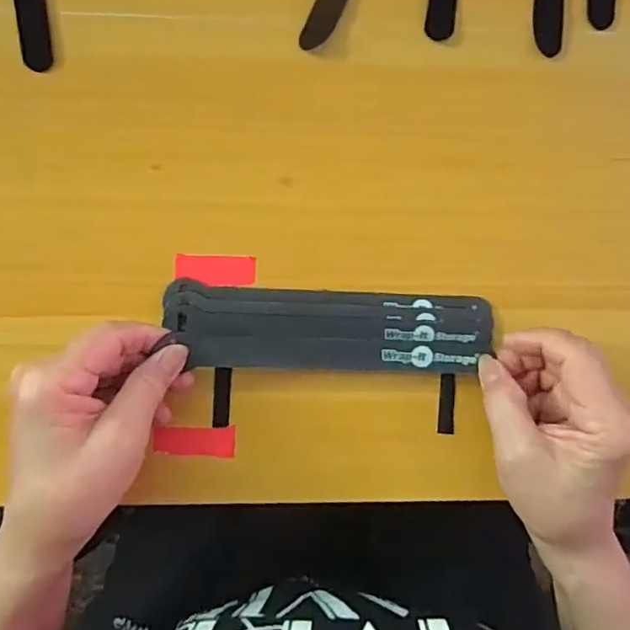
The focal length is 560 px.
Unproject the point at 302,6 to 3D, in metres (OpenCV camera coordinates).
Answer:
(-0.008, -0.192, 0.325)

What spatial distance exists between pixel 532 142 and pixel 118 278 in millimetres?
269

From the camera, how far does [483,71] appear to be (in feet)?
1.075

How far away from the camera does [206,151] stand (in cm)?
33.8

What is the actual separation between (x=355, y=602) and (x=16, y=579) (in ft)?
0.592

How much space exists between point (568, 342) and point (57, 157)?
31.1cm

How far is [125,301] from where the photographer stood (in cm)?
34.1

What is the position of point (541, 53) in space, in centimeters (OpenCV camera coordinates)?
(14.3, -16.5, 33.1)

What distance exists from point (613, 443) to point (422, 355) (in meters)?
0.107

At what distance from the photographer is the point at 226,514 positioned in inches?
20.06

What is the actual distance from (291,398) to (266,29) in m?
0.231

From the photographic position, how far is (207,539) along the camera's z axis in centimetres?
49.6

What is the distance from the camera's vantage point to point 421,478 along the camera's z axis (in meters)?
0.362

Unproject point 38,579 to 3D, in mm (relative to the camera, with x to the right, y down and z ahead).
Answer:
(-133, 124, 292)

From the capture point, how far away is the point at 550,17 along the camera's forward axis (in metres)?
0.330

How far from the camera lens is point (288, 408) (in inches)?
14.23

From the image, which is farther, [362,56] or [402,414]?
[402,414]

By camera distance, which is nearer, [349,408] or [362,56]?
[362,56]

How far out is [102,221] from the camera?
0.337 meters

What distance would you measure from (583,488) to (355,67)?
0.264m
